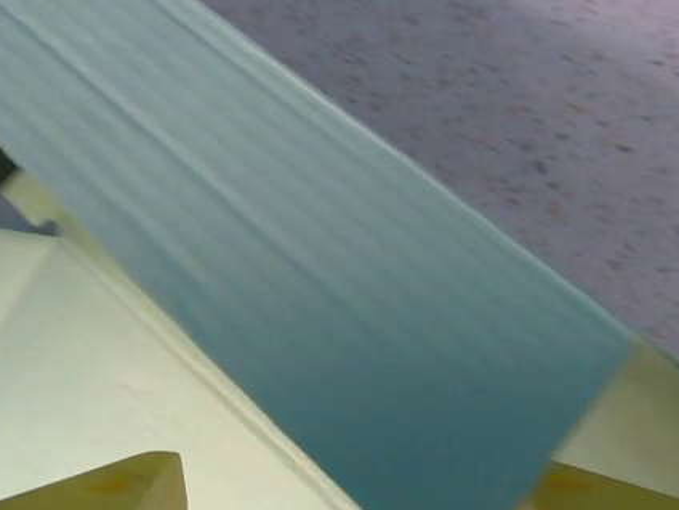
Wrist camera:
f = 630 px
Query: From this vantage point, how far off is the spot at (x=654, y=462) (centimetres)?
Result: ~18.7 cm.
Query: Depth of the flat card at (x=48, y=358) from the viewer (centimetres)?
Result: ~22.6 cm.
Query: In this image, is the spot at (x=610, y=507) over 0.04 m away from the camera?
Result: Yes.
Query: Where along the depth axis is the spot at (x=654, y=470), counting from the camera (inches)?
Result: ~7.3 in.
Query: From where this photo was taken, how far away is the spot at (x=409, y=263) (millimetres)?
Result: ~86 mm.
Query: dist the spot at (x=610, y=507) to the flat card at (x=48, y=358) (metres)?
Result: ~0.206 m.
